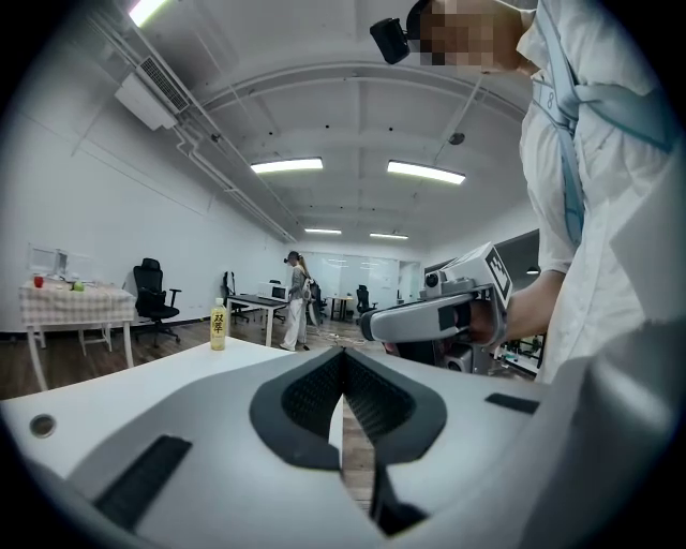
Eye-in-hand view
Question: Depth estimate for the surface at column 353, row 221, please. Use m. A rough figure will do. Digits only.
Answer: 5.6

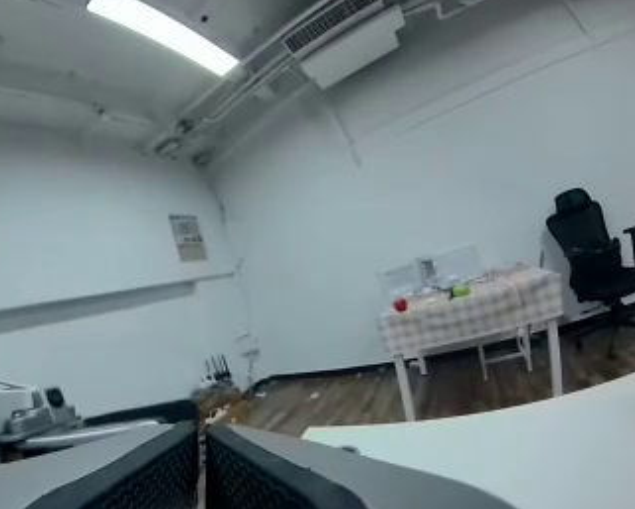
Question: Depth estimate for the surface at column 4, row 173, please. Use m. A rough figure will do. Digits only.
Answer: 1.4

